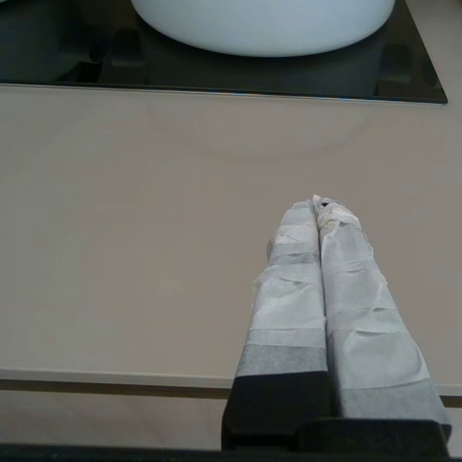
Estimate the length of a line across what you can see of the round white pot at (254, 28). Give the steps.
Physical size ≈ 22.4 cm
Opposite edges: (154, 28), (378, 28)
Size in pixels = 378 - 154 = 224 px
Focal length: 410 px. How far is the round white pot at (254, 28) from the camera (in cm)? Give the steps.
Distance from the camera = focal length × physical size / size in pixels = 410 × 22.4 / 224 = 41.0 cm
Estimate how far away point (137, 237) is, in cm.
24.8
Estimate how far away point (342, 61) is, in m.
0.387
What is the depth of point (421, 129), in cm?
32.5
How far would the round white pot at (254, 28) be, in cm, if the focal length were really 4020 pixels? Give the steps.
Distance from the camera = focal length × physical size / size in pixels = 4020 × 22.4 / 224 = 402.0 cm
